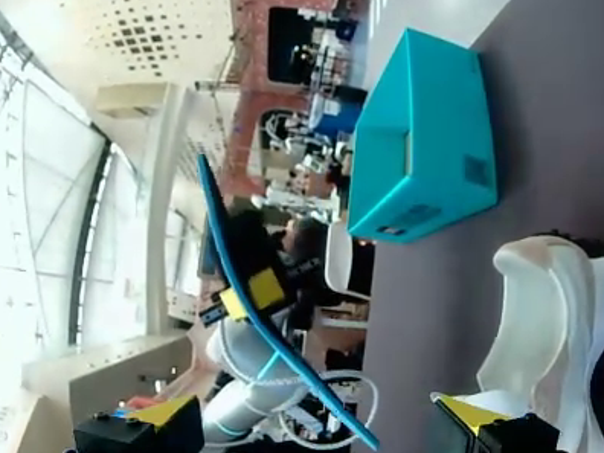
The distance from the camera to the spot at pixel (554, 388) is 0.142 metres.
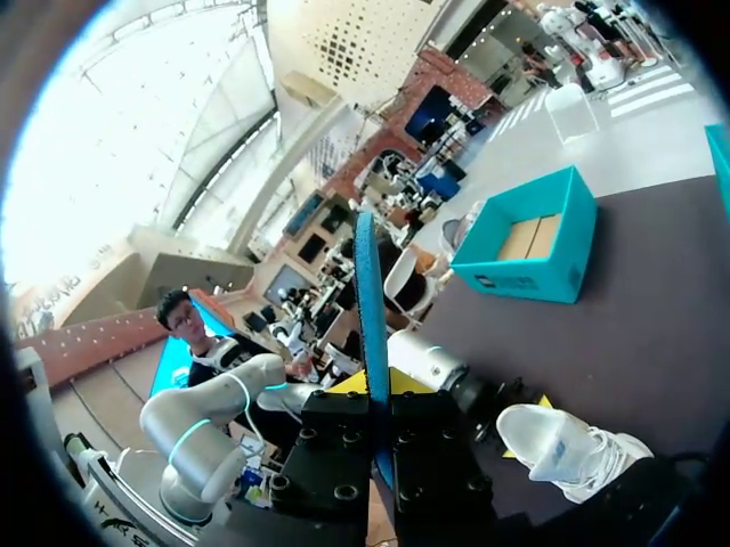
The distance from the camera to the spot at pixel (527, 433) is 0.246 metres.
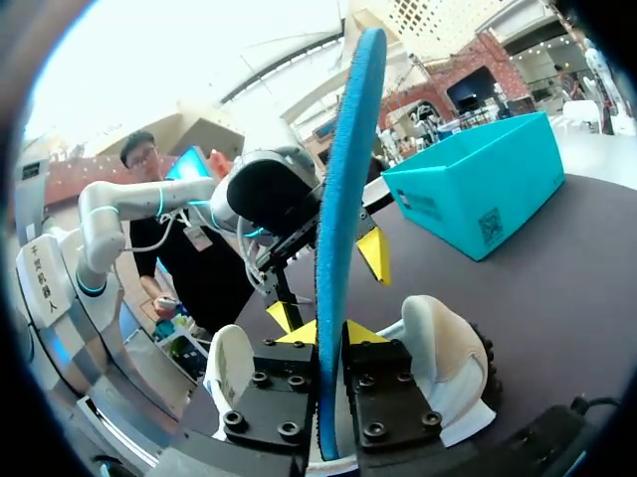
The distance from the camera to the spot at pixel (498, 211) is 0.219 metres.
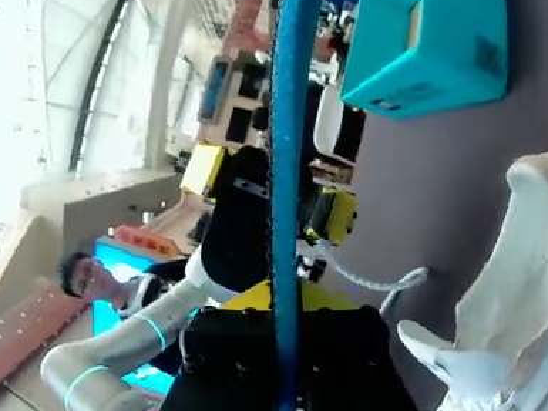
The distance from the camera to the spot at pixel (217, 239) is 0.231 metres.
